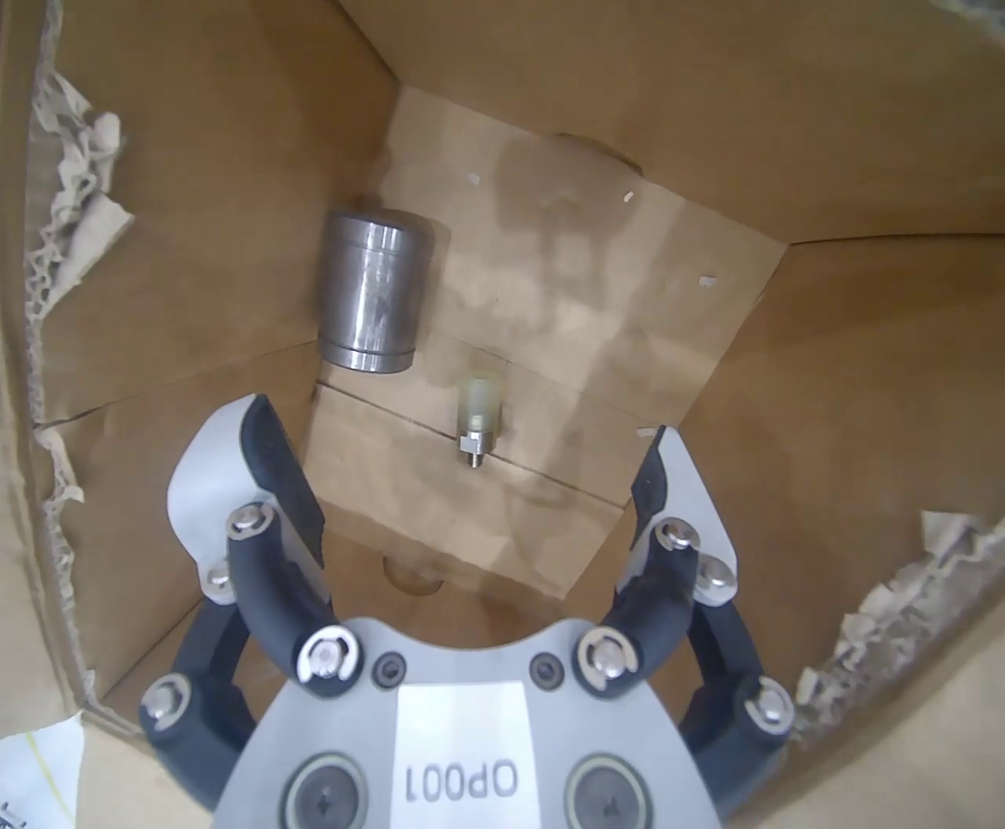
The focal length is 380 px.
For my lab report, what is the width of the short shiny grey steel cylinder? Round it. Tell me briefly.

Maybe 5 centimetres.

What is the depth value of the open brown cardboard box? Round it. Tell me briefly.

The open brown cardboard box sits about 10 centimetres away.

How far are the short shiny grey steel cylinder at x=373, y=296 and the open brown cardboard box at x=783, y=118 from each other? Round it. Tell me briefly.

About 16 centimetres, straight-line.

